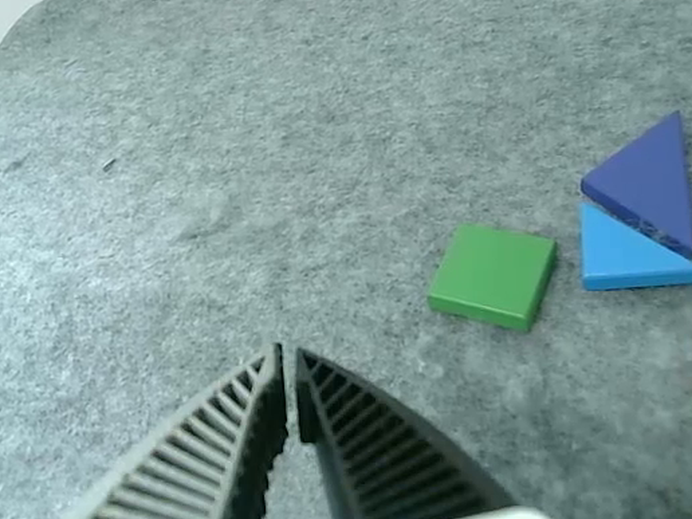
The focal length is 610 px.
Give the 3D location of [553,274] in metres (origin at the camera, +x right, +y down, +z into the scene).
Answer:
(0.070, 0.005, 0.209)

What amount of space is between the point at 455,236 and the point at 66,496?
16.7cm

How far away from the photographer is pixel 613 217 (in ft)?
0.715

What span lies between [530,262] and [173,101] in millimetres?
221

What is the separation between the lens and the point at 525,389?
0.189m

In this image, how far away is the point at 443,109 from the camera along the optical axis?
27.1 centimetres

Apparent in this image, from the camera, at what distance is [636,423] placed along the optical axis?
179 millimetres

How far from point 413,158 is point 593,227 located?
0.254ft

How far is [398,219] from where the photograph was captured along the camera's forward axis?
24.2cm

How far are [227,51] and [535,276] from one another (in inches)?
9.16

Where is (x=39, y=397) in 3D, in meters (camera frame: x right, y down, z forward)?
(-0.123, 0.055, 0.242)

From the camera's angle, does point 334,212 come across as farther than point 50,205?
No

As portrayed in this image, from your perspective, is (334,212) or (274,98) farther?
(274,98)

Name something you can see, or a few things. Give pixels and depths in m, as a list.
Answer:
- blue triangle (632, 254): 0.203 m
- green square (494, 274): 0.206 m
- purple triangle (651, 180): 0.218 m

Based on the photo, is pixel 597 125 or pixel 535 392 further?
pixel 597 125

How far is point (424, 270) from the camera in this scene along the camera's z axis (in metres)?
0.224

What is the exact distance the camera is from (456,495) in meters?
0.089

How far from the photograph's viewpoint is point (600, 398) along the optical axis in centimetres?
18.4
